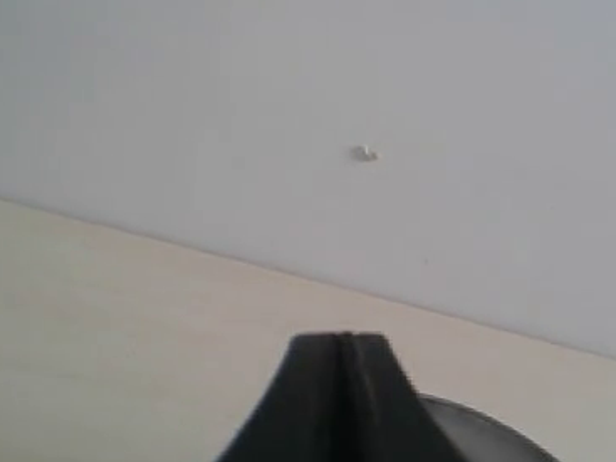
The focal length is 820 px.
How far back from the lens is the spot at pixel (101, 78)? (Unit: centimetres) Its depth is about 64.3 centimetres.
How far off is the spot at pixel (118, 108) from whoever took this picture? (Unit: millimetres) About 655 millimetres.
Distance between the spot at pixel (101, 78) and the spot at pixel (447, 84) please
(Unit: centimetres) Straight line: 27.3 centimetres.
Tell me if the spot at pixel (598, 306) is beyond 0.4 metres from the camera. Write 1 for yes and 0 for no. 1
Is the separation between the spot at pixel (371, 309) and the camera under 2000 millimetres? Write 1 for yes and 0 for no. 1
